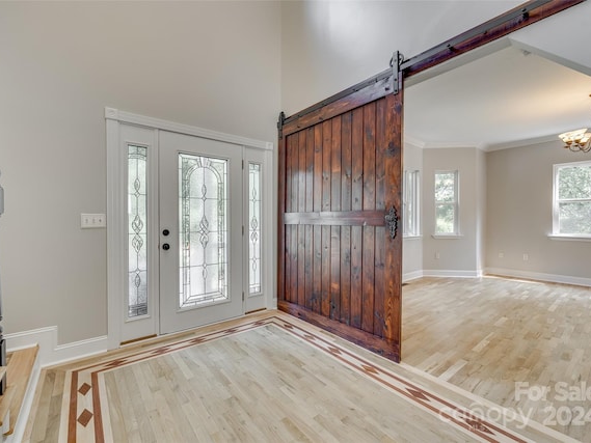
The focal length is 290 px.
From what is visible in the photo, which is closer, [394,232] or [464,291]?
[394,232]

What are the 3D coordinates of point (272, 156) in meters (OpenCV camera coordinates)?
(-0.29, -0.82, 3.59)

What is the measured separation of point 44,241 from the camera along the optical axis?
2.18 meters

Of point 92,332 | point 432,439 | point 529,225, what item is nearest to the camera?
point 432,439

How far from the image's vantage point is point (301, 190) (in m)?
3.31

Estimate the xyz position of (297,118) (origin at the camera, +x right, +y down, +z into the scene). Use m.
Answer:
(0.02, -1.21, 3.37)

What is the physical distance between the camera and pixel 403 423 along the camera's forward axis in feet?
5.42

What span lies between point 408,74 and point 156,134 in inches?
90.0

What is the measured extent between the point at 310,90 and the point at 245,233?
5.89ft

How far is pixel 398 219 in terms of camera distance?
90.7 inches

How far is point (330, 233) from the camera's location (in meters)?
2.95

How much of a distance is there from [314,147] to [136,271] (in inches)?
85.2

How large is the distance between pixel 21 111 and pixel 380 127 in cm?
278

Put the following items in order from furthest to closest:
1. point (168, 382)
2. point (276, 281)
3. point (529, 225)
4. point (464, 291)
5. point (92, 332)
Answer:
1. point (529, 225)
2. point (464, 291)
3. point (276, 281)
4. point (92, 332)
5. point (168, 382)

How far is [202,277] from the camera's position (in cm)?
304

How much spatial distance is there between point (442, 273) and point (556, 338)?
118 inches

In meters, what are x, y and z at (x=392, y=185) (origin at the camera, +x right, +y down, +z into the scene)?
(0.78, -0.30, 2.34)

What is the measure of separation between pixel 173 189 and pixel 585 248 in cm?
669

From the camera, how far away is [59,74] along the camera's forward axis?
88.2 inches

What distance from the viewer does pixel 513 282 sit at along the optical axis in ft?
17.6

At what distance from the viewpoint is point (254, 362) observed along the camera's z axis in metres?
2.31

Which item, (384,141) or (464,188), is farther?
(464,188)

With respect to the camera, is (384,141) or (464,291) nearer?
(384,141)
